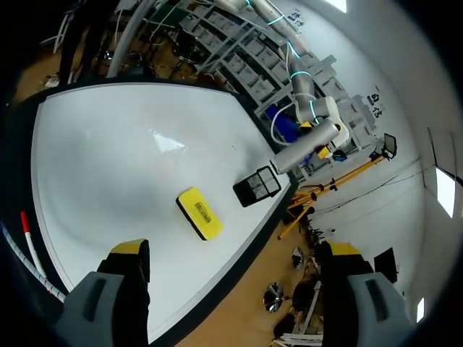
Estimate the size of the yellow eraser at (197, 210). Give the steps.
True size ≈ 11.0 cm
Edges: (184, 192), (215, 236)
Apparent size = √((215 - 184)² + (236 - 192)²) = 54 px
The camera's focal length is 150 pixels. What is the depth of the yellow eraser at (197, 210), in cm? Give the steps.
Depth = focal length × true size / apparent size = 150 × 11.0 / 54 = 30.6 cm
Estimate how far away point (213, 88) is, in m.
0.648
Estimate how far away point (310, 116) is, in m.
0.506
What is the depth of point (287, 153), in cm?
35.3
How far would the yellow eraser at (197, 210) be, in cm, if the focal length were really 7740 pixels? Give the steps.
Depth = focal length × true size / apparent size = 7740 × 11.0 / 54 = 1576.7 cm
